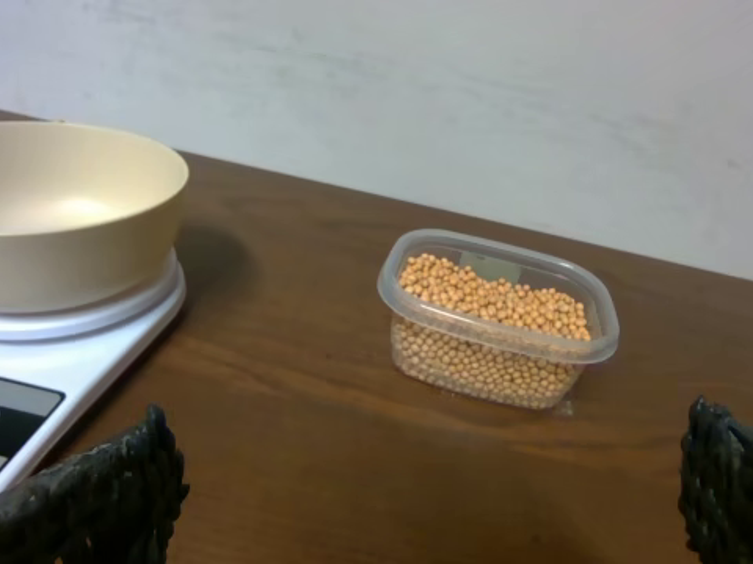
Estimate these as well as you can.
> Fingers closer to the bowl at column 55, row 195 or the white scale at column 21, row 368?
the white scale
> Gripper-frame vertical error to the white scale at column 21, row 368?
down: 8.6 cm
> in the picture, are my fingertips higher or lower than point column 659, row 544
higher
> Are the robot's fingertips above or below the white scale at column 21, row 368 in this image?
below
